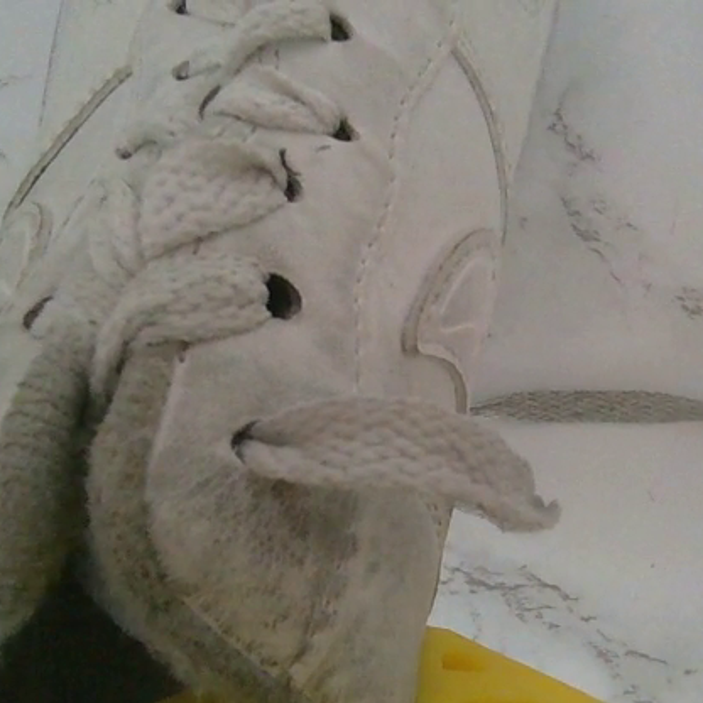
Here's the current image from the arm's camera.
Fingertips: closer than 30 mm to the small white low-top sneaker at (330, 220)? No
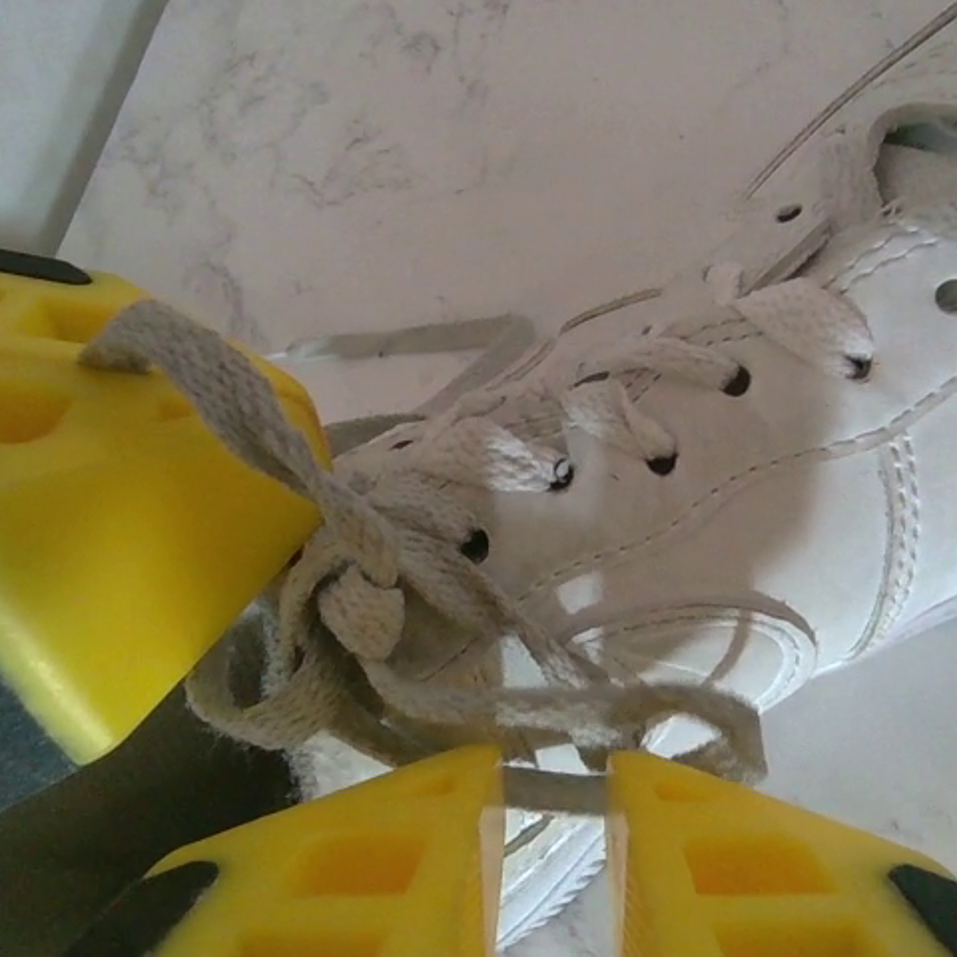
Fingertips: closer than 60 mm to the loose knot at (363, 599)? Yes
